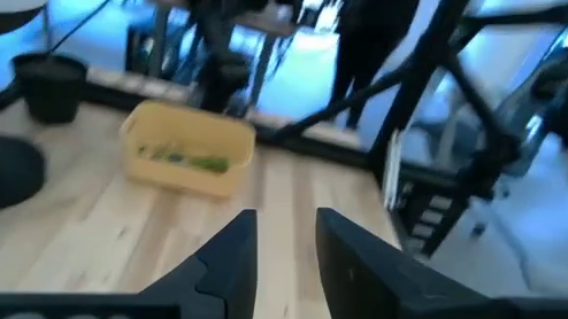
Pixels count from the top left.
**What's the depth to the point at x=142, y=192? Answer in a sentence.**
The camera is 556 mm from the point at x=142, y=192.

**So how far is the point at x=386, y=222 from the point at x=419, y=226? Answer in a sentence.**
It's about 245 mm.

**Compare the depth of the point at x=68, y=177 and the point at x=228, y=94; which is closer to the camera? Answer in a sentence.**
The closer one is the point at x=68, y=177.

